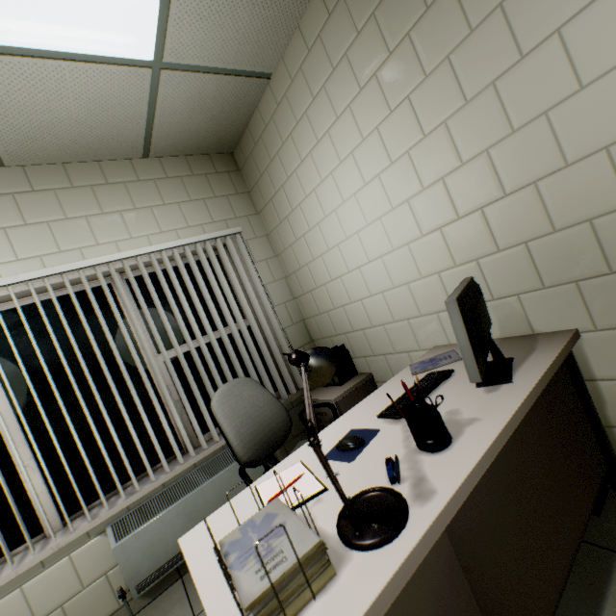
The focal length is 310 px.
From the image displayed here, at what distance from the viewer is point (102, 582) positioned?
2078 millimetres

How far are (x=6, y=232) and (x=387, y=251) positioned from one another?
2.73m

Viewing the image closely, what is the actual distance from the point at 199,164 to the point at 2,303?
6.56 feet

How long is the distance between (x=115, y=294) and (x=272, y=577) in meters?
2.60

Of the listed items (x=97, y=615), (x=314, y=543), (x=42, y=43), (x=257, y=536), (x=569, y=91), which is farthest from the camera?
(x=97, y=615)

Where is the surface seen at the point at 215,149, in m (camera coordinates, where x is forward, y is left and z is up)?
(3.10, 0.94, 1.60)

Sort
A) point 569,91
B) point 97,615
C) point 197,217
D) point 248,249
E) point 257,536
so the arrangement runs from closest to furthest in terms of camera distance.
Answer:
1. point 257,536
2. point 569,91
3. point 97,615
4. point 197,217
5. point 248,249

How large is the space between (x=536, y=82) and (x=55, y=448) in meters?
3.54

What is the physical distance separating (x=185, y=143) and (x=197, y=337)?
178cm

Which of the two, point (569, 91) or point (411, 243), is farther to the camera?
point (411, 243)

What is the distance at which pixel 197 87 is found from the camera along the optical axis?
228 cm

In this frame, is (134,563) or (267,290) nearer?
(134,563)

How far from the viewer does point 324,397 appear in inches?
104

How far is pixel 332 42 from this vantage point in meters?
1.98

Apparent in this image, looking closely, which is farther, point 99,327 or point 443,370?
point 99,327

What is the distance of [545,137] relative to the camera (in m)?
1.35

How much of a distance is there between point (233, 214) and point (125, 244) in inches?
41.5

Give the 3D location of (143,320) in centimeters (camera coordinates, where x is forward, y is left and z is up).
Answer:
(270, 144, -11)

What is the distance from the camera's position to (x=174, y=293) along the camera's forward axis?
9.43 ft

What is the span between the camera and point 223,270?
10.4 ft

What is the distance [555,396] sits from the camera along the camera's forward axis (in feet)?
4.71

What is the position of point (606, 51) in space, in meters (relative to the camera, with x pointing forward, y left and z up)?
(1.14, -1.10, 0.95)

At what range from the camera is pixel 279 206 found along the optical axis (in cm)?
300
